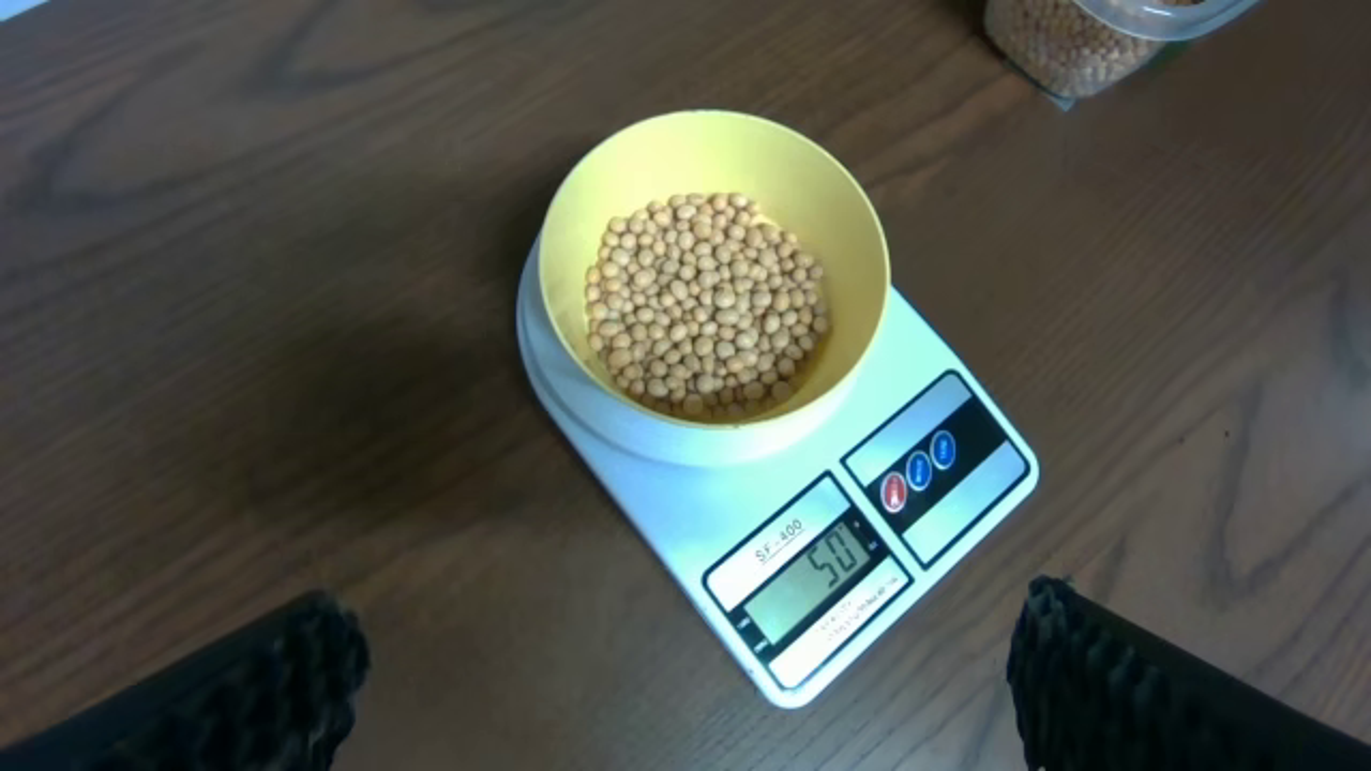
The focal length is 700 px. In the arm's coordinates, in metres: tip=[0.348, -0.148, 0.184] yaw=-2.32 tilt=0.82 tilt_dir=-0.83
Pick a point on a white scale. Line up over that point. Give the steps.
White scale: pixel (806, 538)
Going straight down, the gripper lands at: (644, 644)
Error right in the image ≈ 0.061 m
Error up in the image ≈ 0.039 m
Image right, in the arm's axes = (cos(yaw), sin(yaw)) = (cos(-2.32), sin(-2.32)) = (-0.681, -0.732)
Image up, in the arm's axes = (-sin(yaw), cos(yaw)) = (0.732, -0.681)
Move = error right · image right + error up · image up = 0.061 · (-0.681, -0.732) + 0.039 · (0.732, -0.681) = (-0.013, -0.071) m
New position = tip + move = (0.348, -0.148) + (-0.013, -0.071) = (0.335, -0.219) m
Distance to move = √((-0.013)² + (-0.071)²) = 0.072 m
Already lined up (within 0.02 m)? 0.072 ≥ 0.02, so no
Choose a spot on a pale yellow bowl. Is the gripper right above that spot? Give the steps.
Pale yellow bowl: pixel (707, 150)
Going straight down, the gripper lands at: (644, 644)
Error right in the image ≈ 0.017 m
Error up in the image ≈ 0.177 m
Image right, in the arm's axes = (cos(yaw), sin(yaw)) = (cos(-2.32), sin(-2.32)) = (-0.681, -0.732)
Image up, in the arm's axes = (-sin(yaw), cos(yaw)) = (0.732, -0.681)
Move = error right · image right + error up · image up = 0.017 · (-0.681, -0.732) + 0.177 · (0.732, -0.681) = (0.118, -0.133) m
New position = tip + move = (0.348, -0.148) + (0.118, -0.133) = (0.466, -0.281) m
Distance to move = √(0.118² + (-0.133)²) = 0.178 m
Lined up (within 0.02 m)? 0.178 ≥ 0.02, so no
